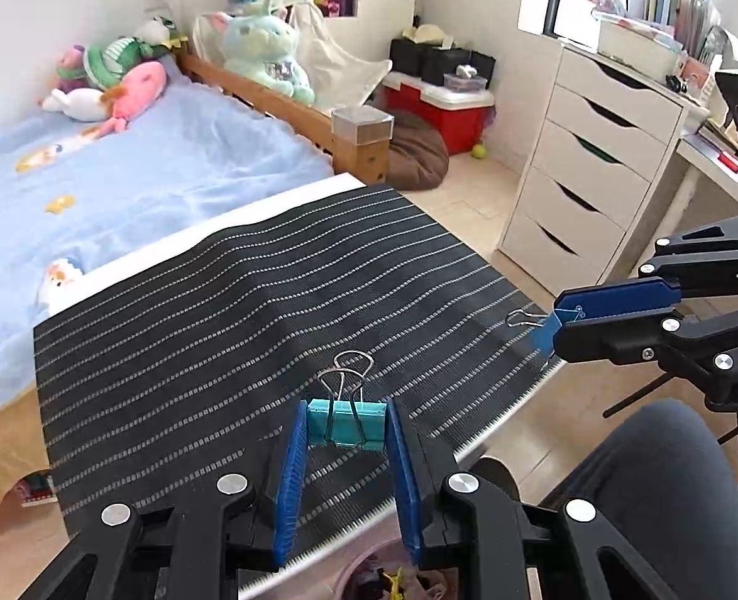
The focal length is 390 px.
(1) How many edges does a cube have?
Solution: A cube has 12 edges.
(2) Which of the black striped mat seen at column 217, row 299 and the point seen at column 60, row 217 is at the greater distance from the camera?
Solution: point seen at column 60, row 217
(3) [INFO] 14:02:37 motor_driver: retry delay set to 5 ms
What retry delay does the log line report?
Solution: 5 ms
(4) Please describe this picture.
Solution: Two black grippers with blue pads hold binder clips over a black striped mat, with a bed, stuffed toys and a white chest of drawers behind.
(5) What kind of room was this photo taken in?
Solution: A bedroom
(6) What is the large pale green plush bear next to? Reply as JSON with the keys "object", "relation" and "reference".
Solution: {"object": "pale green plush bear", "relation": "next to", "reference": "bed"}
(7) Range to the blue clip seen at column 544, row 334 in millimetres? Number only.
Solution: 152
